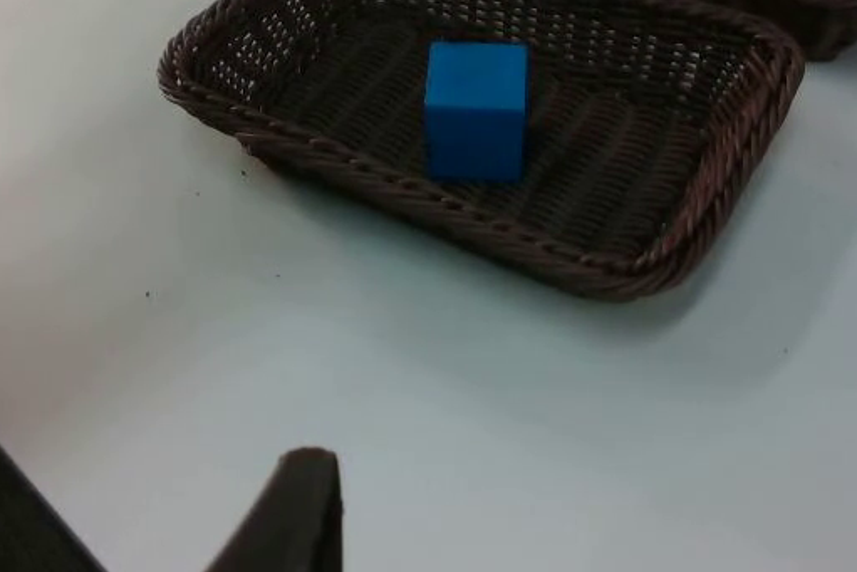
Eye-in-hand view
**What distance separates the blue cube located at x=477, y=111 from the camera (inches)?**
19.3 inches

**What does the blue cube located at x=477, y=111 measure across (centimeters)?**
4.8 centimeters

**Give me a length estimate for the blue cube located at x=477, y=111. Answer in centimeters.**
6.9 centimeters

